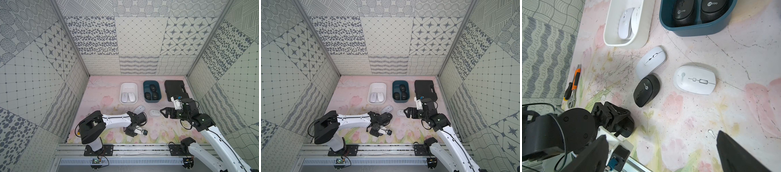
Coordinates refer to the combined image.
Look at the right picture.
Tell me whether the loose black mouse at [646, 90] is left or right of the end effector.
left
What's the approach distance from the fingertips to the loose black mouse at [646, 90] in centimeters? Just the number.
20.0
